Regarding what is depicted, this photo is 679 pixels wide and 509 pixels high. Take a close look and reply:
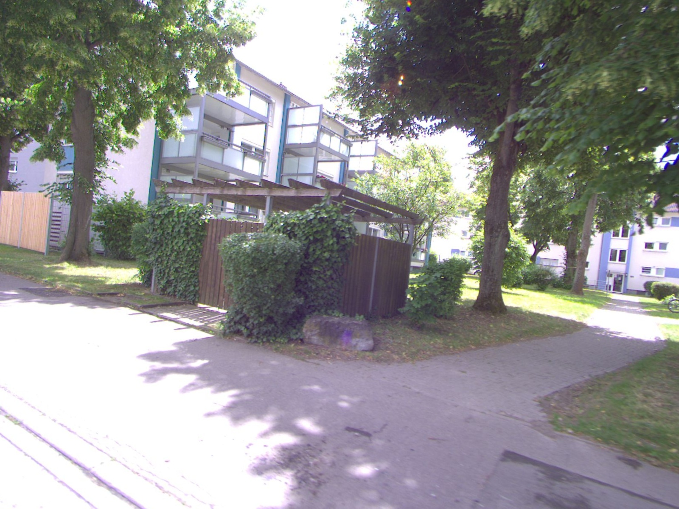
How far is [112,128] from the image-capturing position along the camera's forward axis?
1440 cm

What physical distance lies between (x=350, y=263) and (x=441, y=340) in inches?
79.6

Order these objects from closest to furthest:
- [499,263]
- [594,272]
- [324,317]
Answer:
[324,317]
[499,263]
[594,272]

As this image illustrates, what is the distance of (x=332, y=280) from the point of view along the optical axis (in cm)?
680

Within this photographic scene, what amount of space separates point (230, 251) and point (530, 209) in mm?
32200

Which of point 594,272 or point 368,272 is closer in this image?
point 368,272

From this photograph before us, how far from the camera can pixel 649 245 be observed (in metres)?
47.1

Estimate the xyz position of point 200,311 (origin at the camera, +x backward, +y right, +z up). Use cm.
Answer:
(-786, -260, -103)

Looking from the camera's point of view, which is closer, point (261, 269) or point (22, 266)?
point (261, 269)

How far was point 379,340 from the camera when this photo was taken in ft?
21.5

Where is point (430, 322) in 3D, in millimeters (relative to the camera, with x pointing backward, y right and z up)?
(-7507, 1652, -1180)

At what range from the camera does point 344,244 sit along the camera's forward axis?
6.64 meters

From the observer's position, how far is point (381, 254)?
826 cm

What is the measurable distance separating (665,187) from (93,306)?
8.46 metres

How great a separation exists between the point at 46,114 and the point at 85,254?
4.28 metres

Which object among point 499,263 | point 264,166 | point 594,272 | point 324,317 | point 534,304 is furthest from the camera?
point 594,272

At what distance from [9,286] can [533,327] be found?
37.0 ft

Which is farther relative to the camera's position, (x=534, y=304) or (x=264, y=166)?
(x=264, y=166)

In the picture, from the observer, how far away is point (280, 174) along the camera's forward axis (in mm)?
23928

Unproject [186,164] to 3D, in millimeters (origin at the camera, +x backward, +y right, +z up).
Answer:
(-17369, -6229, 3531)

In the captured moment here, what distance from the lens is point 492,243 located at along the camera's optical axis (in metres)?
10.8

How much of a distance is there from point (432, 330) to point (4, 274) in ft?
32.5

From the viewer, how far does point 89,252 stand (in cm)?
1259
